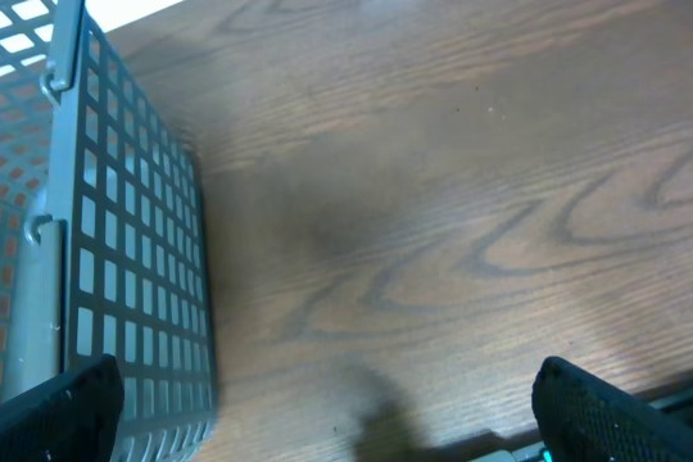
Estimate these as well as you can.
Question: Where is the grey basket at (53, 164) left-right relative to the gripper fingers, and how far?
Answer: 15.4 cm left

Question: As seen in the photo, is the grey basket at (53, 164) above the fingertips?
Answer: yes

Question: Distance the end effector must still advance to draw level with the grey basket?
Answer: roughly 15.3 cm

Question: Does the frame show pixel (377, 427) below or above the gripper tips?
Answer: below

